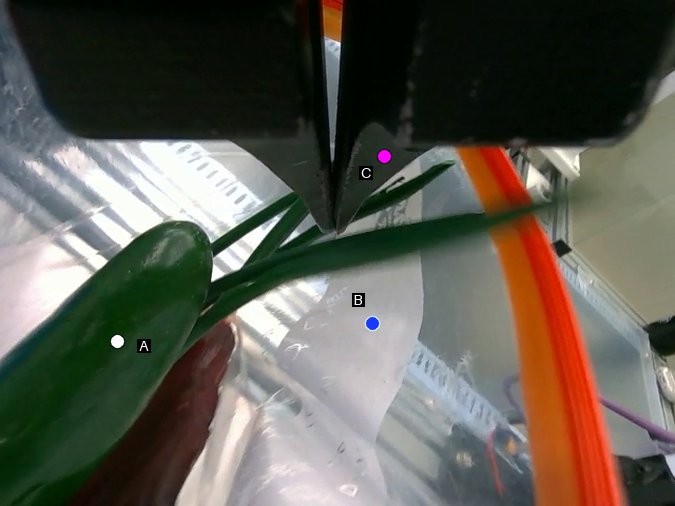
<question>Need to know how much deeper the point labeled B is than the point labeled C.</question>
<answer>My estimate is 329 millimetres.</answer>
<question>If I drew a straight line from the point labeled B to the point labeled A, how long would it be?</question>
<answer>Looks like 309 millimetres.</answer>
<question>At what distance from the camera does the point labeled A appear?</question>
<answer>I'd estimate 128 millimetres.</answer>
